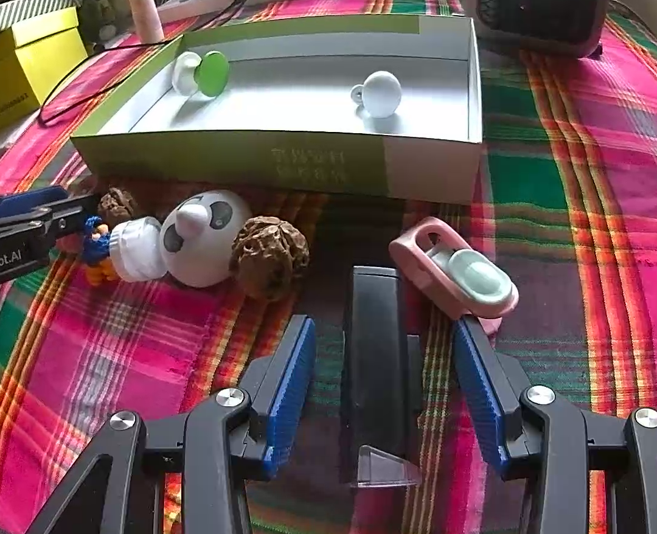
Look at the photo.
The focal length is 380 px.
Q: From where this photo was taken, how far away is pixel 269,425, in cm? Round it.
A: 8
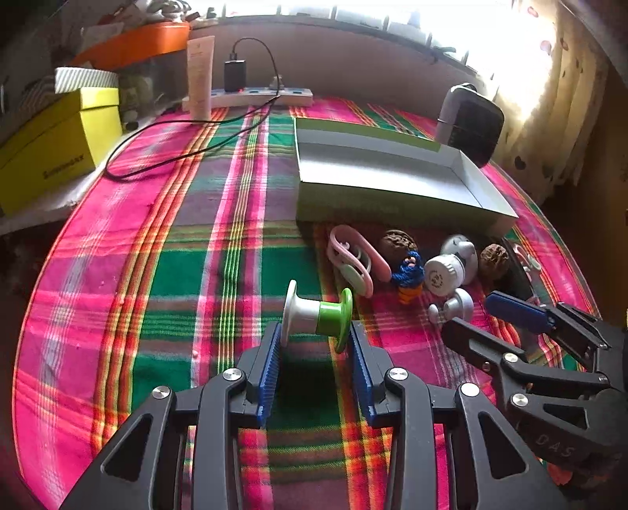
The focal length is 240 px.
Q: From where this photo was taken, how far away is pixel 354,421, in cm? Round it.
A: 10
